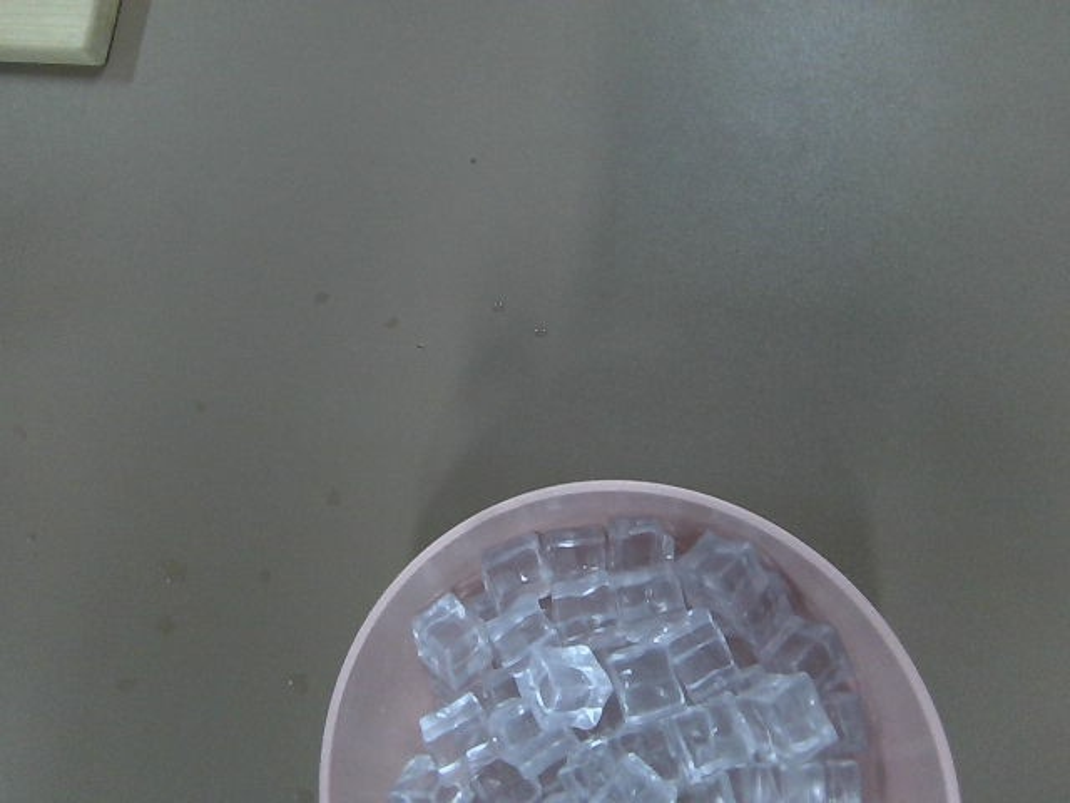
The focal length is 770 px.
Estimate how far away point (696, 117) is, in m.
0.363
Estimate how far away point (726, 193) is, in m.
0.356
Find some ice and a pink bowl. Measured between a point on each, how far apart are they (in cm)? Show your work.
Ice: at (562, 681), depth ≈ 27.7 cm
Pink bowl: at (380, 698), depth ≈ 29.0 cm
Gap in the image plane ≈ 6.9 cm
Depth gap = 29.0 − 27.7 = 1.3 cm
Straight-line distance = √(gap in the image plane² + depth gap²) = √(6.9² + 1.3²) = 7.0 cm
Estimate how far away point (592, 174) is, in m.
0.371
